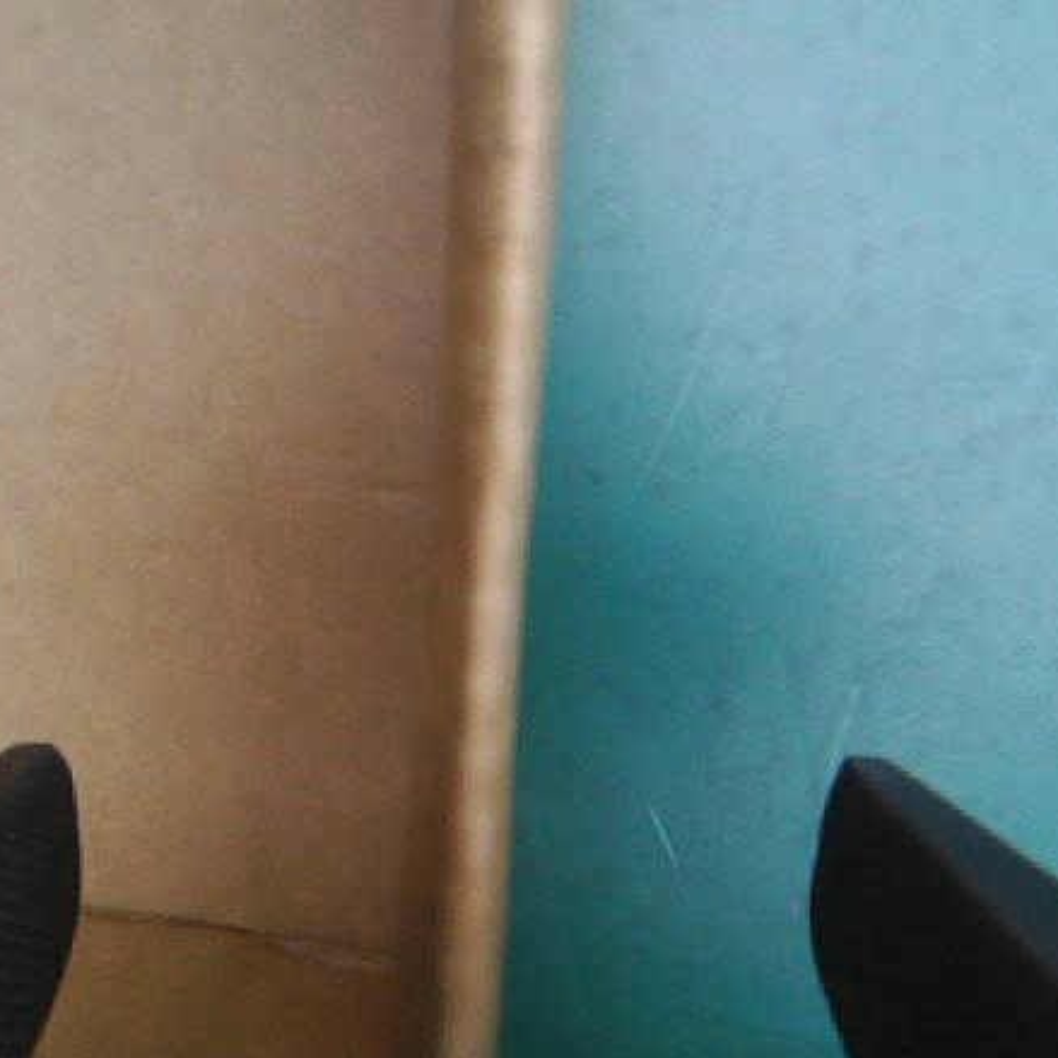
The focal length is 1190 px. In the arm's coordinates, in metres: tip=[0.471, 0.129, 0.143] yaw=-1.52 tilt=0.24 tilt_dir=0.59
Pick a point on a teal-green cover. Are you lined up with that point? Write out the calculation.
Teal-green cover: at (876, 451)
Going straight down, the gripper lands at: (490, 687)
Gap right in the image ≈ 0.052 m
Gap up in the image ≈ 0.036 m
Image right, in the arm's axes = (cos(yaw), sin(yaw)) = (cos(-1.52), sin(-1.52)) = (0.051, -0.999)
Image up, in the arm's axes = (-sin(yaw), cos(yaw)) = (0.999, 0.051)
Move = gap right × image right + gap up × image up = 0.052 × (0.051, -0.999) + 0.036 × (0.999, 0.051) = (0.039, -0.050) m
New position = tip + move = (0.471, 0.129) + (0.039, -0.050) = (0.510, 0.079) m
Length of the move = √(0.039² + (-0.050)²) = 0.063 m
Lined up (within 0.02 m)? 0.063 ≥ 0.02, so no
